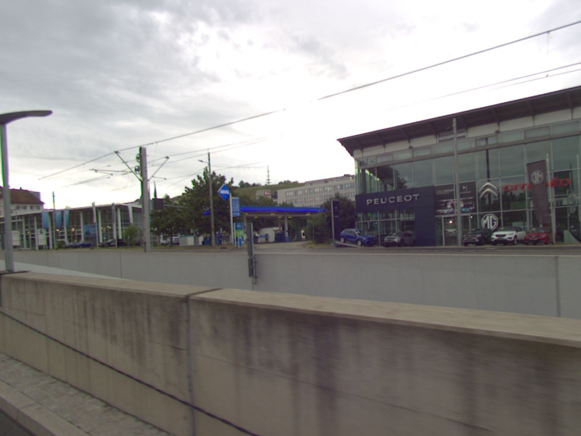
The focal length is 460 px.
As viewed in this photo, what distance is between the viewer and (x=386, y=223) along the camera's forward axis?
49271mm

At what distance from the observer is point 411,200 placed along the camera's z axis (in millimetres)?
47313

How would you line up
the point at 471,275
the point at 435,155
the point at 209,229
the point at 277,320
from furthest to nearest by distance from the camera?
the point at 209,229 → the point at 435,155 → the point at 277,320 → the point at 471,275

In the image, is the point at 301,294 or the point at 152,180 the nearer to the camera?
the point at 301,294

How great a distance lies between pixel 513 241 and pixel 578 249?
198 inches

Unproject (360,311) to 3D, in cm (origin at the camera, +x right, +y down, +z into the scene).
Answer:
(208, 270, 1341)

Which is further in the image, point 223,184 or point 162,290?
point 223,184

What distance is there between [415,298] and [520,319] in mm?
2735

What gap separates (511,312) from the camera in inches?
410

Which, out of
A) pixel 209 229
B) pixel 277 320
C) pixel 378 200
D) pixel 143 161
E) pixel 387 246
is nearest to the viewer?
pixel 277 320

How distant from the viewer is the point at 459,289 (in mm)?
11332

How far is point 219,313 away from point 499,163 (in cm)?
3304

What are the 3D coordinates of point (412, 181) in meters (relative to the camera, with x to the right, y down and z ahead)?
(12.64, -3.66, 47.27)

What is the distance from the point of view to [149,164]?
31.4 metres

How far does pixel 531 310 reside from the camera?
10.1m

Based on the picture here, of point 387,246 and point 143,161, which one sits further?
point 387,246

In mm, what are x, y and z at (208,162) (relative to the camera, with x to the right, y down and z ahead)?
(-10461, -6834, 60272)

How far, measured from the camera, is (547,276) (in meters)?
9.87

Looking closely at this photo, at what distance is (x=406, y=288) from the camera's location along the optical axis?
12370 millimetres

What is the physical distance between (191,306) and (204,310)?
958 mm

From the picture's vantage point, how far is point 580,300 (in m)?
9.40

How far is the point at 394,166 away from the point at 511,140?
11.9 meters

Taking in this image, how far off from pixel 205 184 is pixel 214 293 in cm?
4563
